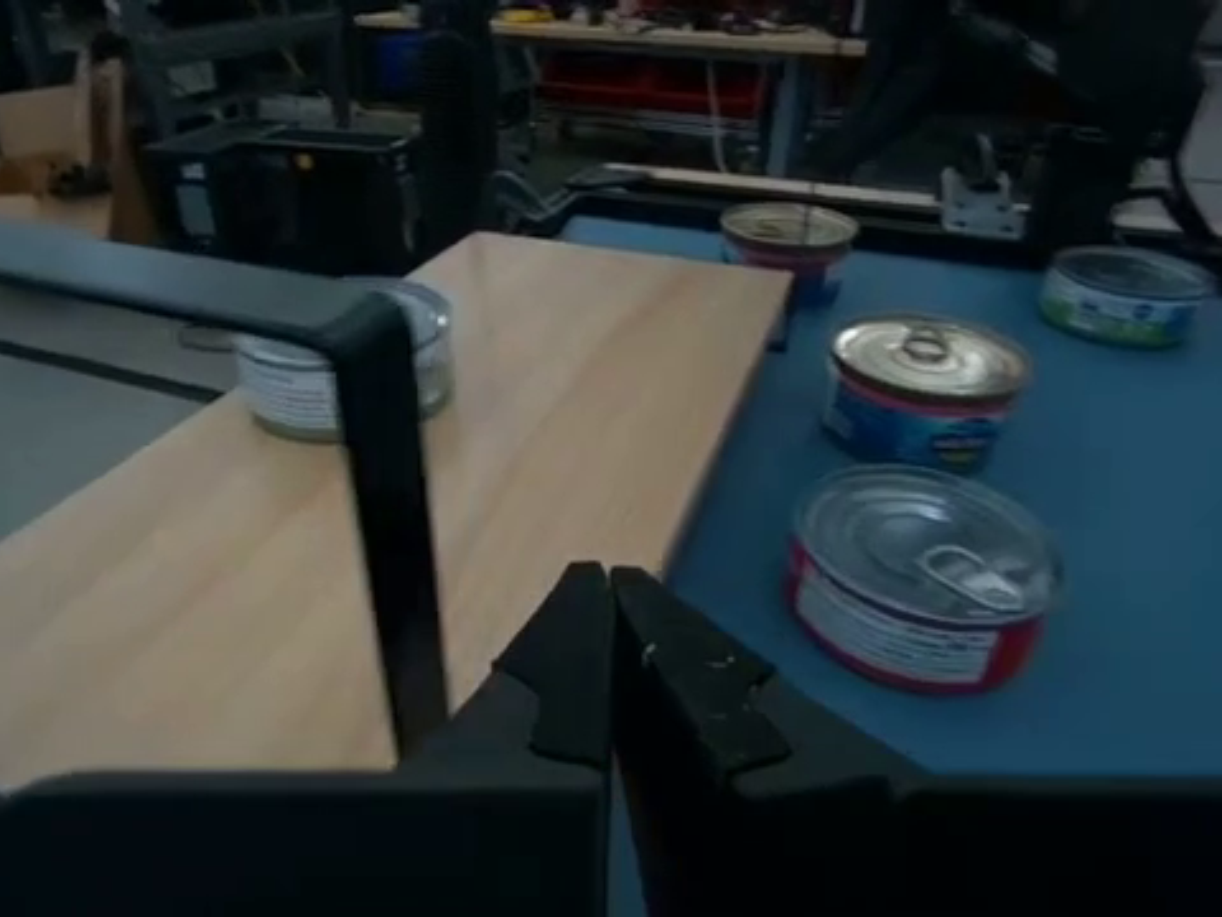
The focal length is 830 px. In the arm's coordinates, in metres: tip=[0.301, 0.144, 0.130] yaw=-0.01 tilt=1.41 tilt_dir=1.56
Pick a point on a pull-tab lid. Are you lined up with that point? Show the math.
Pull-tab lid: pixel (922, 538)
Going straight down, the gripper lands: below the image
Gap right in the image ≈ 0.116 m
Gap up in the image ≈ 0.143 m
Image right, in the arm's axes = (cos(yaw), sin(yaw)) = (cos(-0.01), sin(-0.01)) = (1.000, -0.010)
Image up, in the arm's axes = (-sin(yaw), cos(yaw)) = (0.010, 1.000)
Move = gap right × image right + gap up × image up = 0.116 × (1.000, -0.010) + 0.143 × (0.010, 1.000) = (0.117, 0.142) m
New position = tip + move = (0.301, 0.144) + (0.117, 0.142) = (0.418, 0.286) m
Distance to move = √(0.117² + 0.142²) = 0.184 m
Lined up (within 0.02 m)? 0.184 ≥ 0.02, so no
